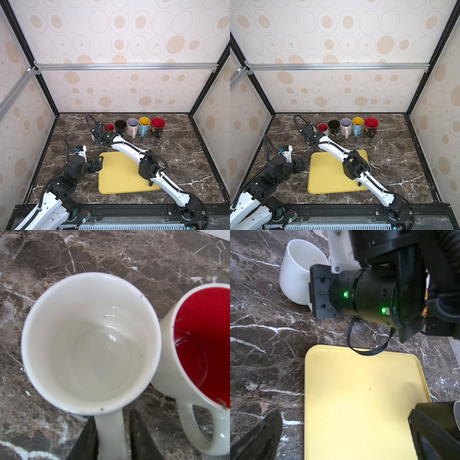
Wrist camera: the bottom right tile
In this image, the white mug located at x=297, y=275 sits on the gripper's left.
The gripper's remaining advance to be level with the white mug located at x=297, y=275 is 209 mm.
